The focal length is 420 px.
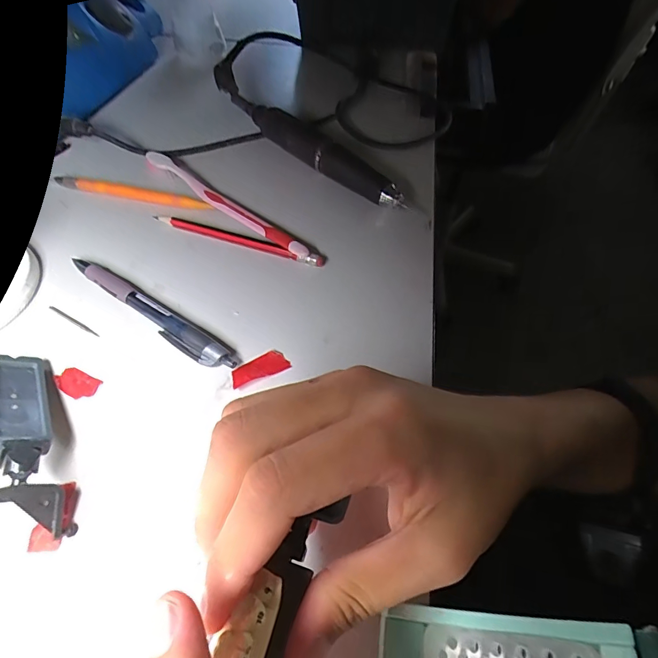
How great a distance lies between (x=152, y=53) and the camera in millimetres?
474

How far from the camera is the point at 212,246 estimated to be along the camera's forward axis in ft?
0.970

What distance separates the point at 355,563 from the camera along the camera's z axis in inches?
5.51

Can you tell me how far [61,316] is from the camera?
10.35 inches

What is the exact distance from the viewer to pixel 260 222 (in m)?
0.300

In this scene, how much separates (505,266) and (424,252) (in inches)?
50.85

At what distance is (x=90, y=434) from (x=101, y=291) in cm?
9.6

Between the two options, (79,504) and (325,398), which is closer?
(325,398)

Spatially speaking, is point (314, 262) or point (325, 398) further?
point (314, 262)

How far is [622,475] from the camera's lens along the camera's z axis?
24.0 centimetres

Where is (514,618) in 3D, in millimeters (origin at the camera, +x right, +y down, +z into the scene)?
(63, 99, 143)

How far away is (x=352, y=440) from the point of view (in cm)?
12.3

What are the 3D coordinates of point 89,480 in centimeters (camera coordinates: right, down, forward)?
(-11.8, 7.5, 20.6)

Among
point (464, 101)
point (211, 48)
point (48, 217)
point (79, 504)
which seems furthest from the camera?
point (464, 101)

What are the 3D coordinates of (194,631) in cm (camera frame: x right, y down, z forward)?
(-3.3, 7.4, 10.2)

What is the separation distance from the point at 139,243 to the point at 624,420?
0.331m

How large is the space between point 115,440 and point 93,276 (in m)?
0.114

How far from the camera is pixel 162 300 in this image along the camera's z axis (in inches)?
10.75

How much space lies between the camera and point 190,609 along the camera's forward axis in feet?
0.347

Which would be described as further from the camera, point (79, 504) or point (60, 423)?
point (60, 423)

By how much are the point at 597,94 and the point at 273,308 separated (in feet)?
3.319

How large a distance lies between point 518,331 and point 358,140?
4.196 ft

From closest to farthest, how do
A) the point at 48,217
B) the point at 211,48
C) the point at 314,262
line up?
1. the point at 314,262
2. the point at 48,217
3. the point at 211,48
